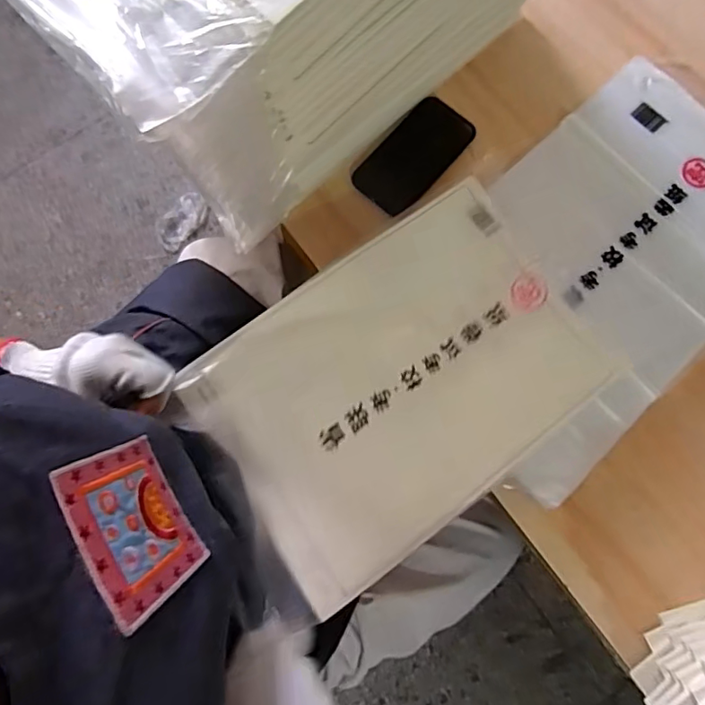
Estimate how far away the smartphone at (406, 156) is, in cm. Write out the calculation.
Edge pixels: (456, 111), (370, 202)
Actual size parallel to the image plane ~ 14.8 cm
Apparent size = sqrt((456 - 370)**2 + (202 - 111)**2) = 125 px
Focal length ~ 520 px
Distance from the camera = focal length * actual size / apparent size = 520 * 14.8 / 125 = 61.6 cm
